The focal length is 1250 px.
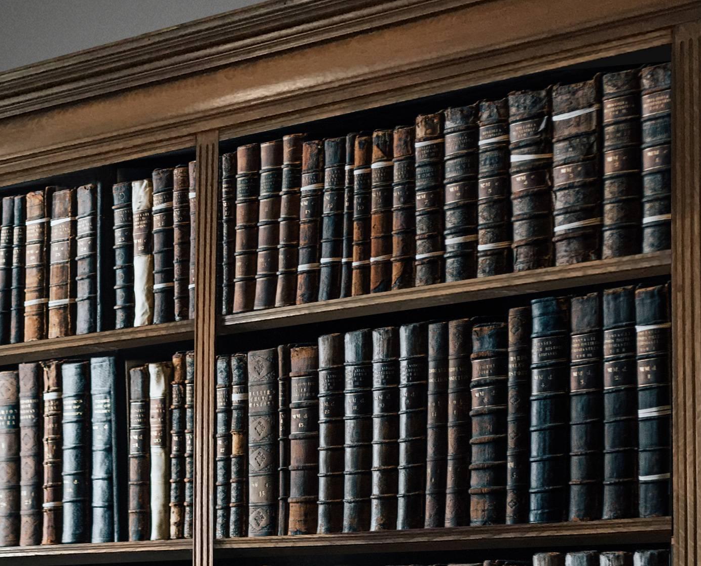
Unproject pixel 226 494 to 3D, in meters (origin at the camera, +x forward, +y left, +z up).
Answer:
(2.02, 0.20, -0.35)

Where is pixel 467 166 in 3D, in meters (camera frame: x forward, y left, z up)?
(1.87, -0.17, 0.17)

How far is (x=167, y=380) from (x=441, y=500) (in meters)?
0.56

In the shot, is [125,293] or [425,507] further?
[125,293]

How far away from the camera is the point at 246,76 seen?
209 centimetres

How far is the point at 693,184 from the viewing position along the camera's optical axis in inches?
65.2

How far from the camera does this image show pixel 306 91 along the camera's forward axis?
2.03 m

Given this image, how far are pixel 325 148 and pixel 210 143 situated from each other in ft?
0.73

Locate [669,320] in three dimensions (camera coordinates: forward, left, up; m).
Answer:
(1.68, -0.42, -0.05)

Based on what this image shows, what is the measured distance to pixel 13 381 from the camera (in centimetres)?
226

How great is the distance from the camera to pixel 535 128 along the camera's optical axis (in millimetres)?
1812

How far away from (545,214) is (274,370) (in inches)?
20.2

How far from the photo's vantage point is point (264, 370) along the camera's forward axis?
2.01 m

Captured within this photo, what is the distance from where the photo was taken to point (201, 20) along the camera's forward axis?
6.79 feet

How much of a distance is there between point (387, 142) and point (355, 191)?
3.7 inches

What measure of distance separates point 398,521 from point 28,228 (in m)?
0.93

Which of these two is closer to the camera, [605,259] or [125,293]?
[605,259]

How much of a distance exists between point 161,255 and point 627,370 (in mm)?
851

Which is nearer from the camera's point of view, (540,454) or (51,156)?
(540,454)

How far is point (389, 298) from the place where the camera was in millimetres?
1902

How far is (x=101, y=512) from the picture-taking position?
7.01 ft
